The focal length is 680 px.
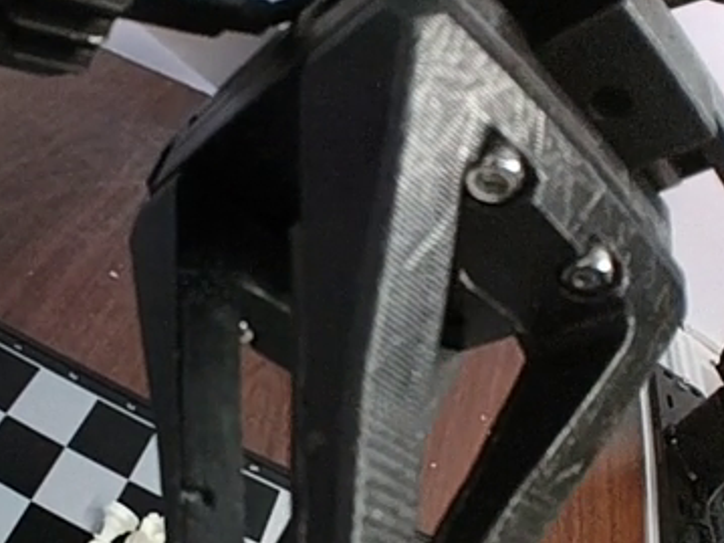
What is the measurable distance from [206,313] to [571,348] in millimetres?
55

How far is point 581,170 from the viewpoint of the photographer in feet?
0.272

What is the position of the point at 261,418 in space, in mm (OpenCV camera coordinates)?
(-53, 77, 349)

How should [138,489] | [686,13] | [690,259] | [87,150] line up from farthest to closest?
[690,259], [686,13], [87,150], [138,489]

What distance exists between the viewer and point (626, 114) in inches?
3.57

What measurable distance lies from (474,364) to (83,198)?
0.285 metres

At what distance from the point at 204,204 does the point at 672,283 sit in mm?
74

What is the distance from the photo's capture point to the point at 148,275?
0.355 feet

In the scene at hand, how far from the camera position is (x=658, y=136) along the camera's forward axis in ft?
0.302

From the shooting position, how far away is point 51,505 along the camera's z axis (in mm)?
246

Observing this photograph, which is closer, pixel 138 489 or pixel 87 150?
pixel 138 489

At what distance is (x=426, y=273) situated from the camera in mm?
69

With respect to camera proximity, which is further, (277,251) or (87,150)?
(87,150)

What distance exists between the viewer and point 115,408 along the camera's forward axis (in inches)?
11.62

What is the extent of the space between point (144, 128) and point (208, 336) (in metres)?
0.441

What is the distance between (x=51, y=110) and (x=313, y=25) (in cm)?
44.8

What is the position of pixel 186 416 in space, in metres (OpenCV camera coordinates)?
(-0.025, 0.020, 0.092)

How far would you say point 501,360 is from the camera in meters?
0.478

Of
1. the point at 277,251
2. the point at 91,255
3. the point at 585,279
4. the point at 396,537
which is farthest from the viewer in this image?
the point at 91,255

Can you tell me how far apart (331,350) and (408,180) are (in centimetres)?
1.9

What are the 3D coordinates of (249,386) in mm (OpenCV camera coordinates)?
(-61, 62, 361)

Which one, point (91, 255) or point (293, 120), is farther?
point (91, 255)

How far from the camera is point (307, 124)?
0.078 m
